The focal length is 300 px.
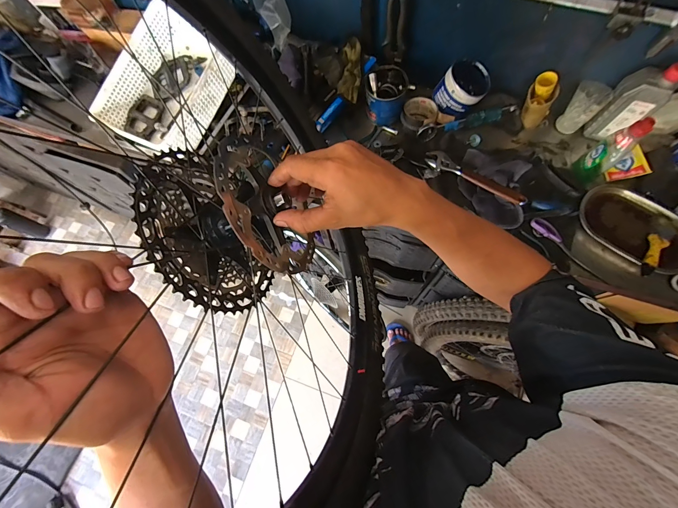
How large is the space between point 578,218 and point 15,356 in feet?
2.788

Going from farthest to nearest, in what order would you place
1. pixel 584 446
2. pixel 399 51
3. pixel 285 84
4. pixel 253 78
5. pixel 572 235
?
pixel 399 51 → pixel 572 235 → pixel 285 84 → pixel 253 78 → pixel 584 446

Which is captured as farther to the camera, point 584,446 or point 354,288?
point 354,288

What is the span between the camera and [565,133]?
737 mm

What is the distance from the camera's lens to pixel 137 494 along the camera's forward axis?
0.223 meters

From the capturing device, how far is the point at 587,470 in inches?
7.73

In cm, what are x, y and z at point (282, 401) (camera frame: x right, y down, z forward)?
(-25.0, 65.0, 134.4)

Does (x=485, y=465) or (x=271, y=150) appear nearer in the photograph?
(x=485, y=465)

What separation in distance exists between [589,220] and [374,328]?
547mm

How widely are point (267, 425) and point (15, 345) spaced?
4.448 feet

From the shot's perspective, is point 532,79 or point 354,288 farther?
point 532,79

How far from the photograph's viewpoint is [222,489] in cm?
122.7

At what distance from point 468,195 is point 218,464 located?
1.412 m

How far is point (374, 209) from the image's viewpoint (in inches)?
11.67

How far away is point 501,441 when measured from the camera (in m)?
0.252

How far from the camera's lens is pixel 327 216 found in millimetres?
307

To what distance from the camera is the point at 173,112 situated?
2.370 feet

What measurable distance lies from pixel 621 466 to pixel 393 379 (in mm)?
546

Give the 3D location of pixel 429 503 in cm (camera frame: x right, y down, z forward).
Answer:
(7.1, 19.6, 23.8)

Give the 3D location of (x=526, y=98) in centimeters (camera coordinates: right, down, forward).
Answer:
(43.4, -36.1, 70.1)

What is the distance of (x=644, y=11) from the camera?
0.524m

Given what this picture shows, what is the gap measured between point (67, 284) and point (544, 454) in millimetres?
331

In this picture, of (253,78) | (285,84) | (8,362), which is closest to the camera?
(8,362)
